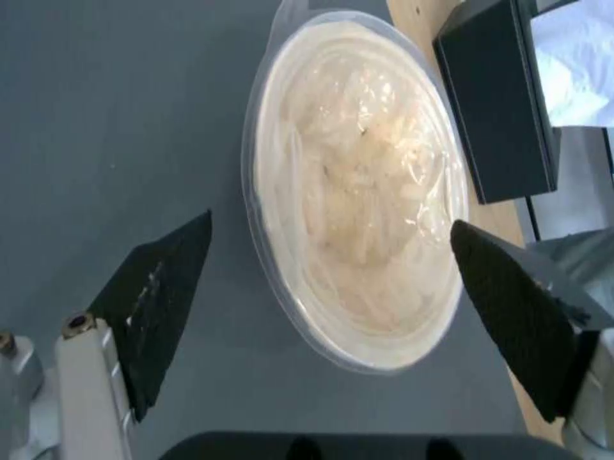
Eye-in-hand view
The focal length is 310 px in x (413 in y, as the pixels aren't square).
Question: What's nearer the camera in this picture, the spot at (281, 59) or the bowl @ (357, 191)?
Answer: spot at (281, 59)

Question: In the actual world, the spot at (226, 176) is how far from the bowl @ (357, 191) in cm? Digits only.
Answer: 9.3

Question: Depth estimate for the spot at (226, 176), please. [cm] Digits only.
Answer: 19.3

